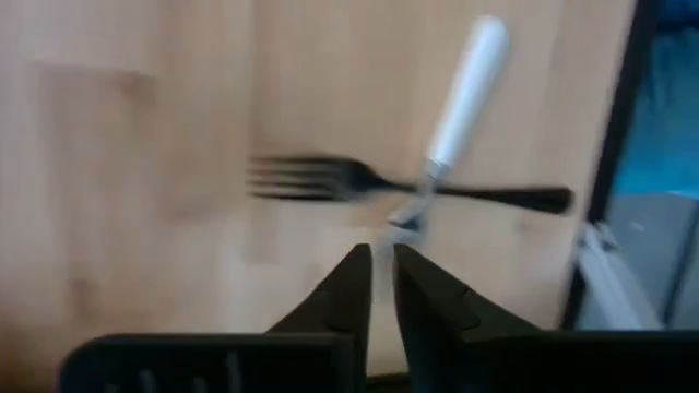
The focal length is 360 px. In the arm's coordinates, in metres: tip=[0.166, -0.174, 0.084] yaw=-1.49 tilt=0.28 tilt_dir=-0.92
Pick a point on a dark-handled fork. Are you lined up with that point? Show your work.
Dark-handled fork: at (327, 179)
Going straight down, the gripper lands at: (331, 202)
Offset right in the image ≈ -0.003 m
Offset up in the image ≈ 0.013 m
Image right, in the arm's axes = (cos(yaw), sin(yaw)) = (cos(-1.49), sin(-1.49)) = (0.081, -0.997)
Image up, in the arm's axes = (-sin(yaw), cos(yaw)) = (0.997, 0.081)
Move = offset right × image right + offset up × image up = -0.003 × (0.081, -0.997) + 0.013 × (0.997, 0.081) = (0.013, 0.004) m
New position = tip + move = (0.166, -0.174) + (0.013, 0.004) = (0.179, -0.170) m
Length of the move = √(0.013² + 0.004²) = 0.014 m
Lined up (within 0.02 m)? 0.014 < 0.02, so yes
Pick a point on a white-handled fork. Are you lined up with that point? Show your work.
White-handled fork: at (464, 93)
Going straight down, the gripper lands at: (331, 202)
Offset right in the image ≈ 0.077 m
Offset up in the image ≈ 0.060 m
Image right, in the arm's axes = (cos(yaw), sin(yaw)) = (cos(-1.49), sin(-1.49)) = (0.081, -0.997)
Image up, in the arm's axes = (-sin(yaw), cos(yaw)) = (0.997, 0.081)
Move = offset right × image right + offset up × image up = 0.077 × (0.081, -0.997) + 0.060 × (0.997, 0.081) = (0.066, -0.072) m
New position = tip + move = (0.166, -0.174) + (0.066, -0.072) = (0.232, -0.246) m
Length of the move = √(0.066² + (-0.072)²) = 0.098 m
Lined up (within 0.02 m)? 0.098 ≥ 0.02, so no
